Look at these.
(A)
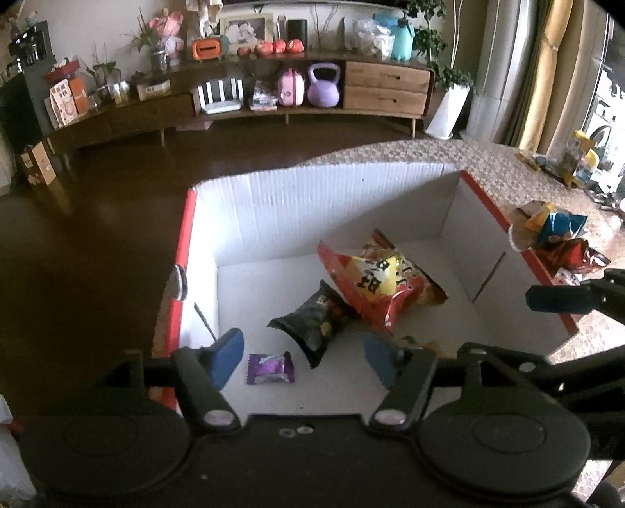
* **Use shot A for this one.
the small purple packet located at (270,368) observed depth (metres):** 0.234
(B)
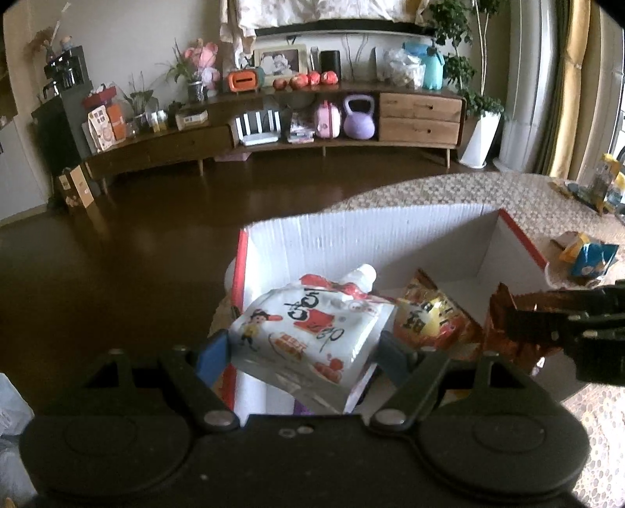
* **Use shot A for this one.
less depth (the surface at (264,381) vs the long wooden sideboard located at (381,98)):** surface at (264,381)
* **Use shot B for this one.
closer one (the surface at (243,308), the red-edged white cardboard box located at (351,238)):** surface at (243,308)
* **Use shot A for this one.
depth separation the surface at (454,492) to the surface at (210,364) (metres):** 0.070
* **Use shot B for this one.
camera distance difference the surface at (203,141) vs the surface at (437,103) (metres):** 0.239
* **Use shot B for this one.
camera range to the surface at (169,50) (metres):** 1.378
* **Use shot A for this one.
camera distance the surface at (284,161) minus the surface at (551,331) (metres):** 1.225
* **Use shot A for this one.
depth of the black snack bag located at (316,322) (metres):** 0.244
